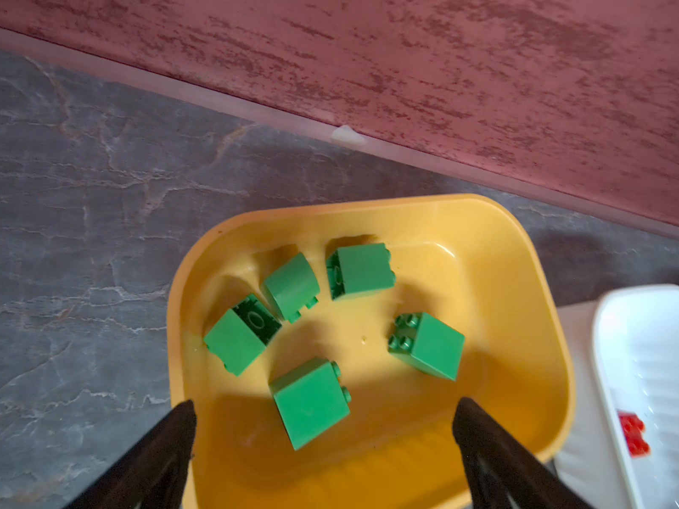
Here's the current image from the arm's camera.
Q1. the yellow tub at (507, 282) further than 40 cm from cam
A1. No.

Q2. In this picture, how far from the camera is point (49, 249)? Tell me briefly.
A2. The distance from the camera to point (49, 249) is 17.3 cm.

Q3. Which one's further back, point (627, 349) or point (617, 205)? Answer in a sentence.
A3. Given point (627, 349) and point (617, 205), the farther one from the lens is point (617, 205).

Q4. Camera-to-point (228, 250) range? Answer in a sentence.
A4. In this image, the depth of point (228, 250) is roughly 16.9 cm.

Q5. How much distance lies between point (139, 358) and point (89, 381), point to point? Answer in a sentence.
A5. Measured point to point, point (139, 358) and point (89, 381) are 2.8 cm apart.

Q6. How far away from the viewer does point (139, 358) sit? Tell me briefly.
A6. The picture puts point (139, 358) at a depth of 17.6 cm.

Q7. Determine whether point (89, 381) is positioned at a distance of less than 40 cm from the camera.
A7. Yes.

